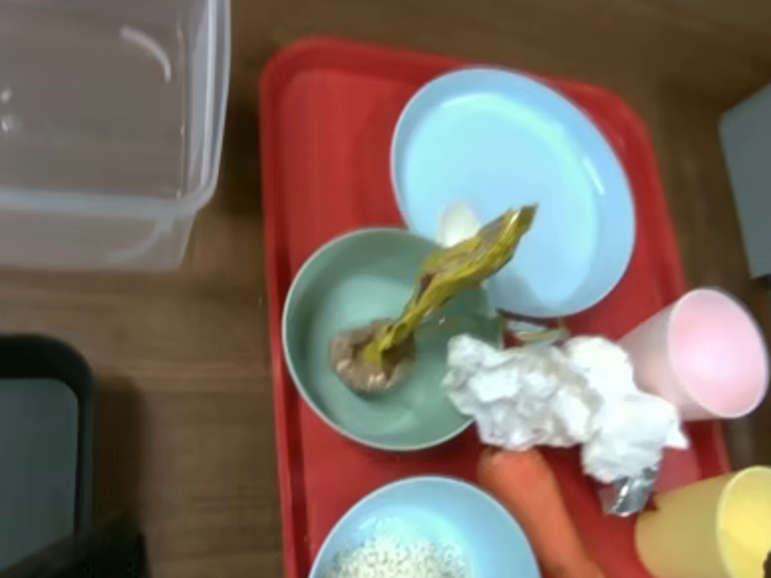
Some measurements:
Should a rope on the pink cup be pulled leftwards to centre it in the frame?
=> Yes.
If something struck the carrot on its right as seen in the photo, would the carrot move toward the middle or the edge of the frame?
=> The middle.
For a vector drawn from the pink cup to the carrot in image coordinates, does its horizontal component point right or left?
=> Left.
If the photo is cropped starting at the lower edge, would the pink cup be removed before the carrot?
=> No.
